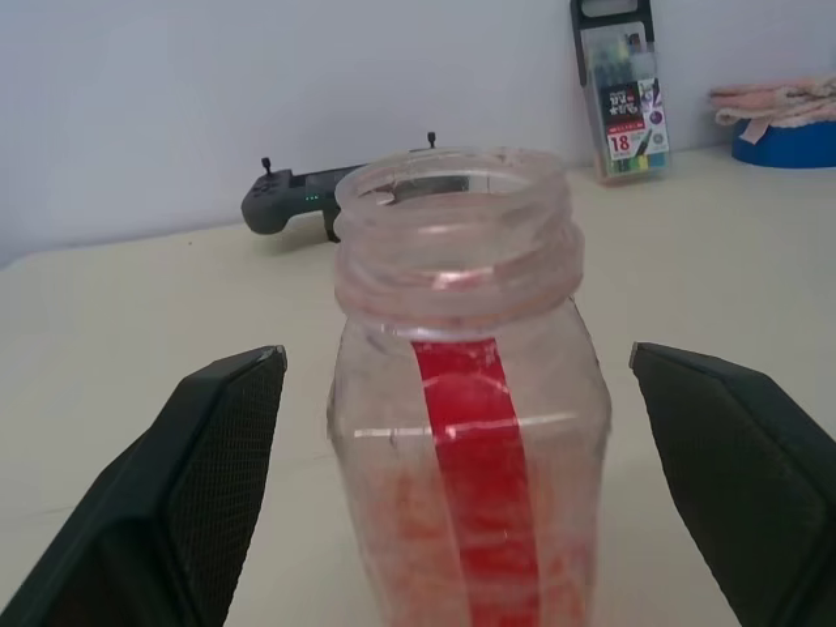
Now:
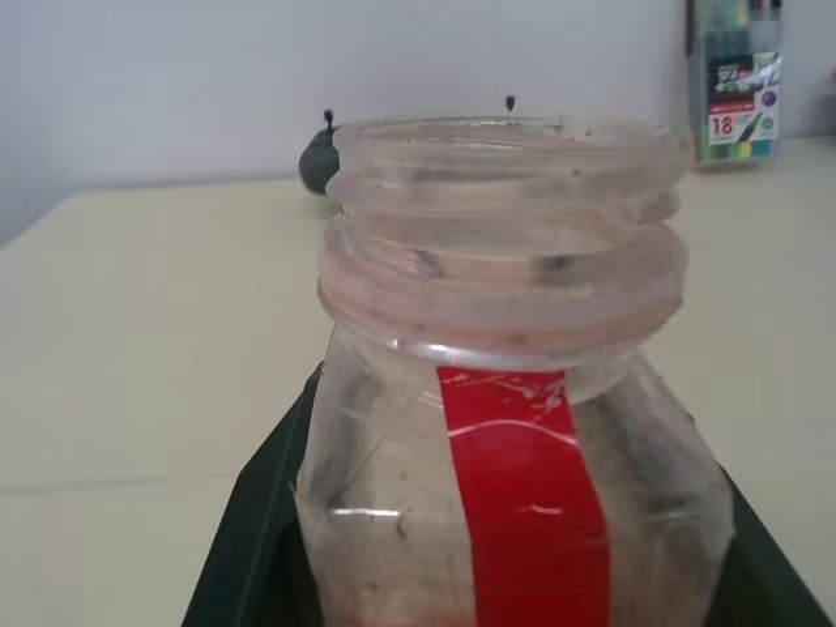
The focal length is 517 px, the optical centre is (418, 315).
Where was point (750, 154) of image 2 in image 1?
[647, 166]
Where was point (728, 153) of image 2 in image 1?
[628, 166]
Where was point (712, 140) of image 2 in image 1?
[613, 156]
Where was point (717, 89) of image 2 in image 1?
[611, 112]
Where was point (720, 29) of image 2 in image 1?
[606, 62]
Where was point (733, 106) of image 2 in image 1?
[627, 126]
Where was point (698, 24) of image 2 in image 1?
[587, 59]
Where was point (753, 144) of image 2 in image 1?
[648, 157]
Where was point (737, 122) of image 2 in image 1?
[632, 139]
